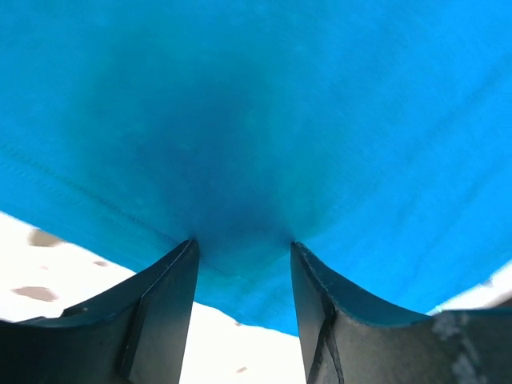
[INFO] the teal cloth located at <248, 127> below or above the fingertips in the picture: Above.
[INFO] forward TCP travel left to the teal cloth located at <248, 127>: 0.02 m.
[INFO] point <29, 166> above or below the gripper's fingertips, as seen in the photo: Above.
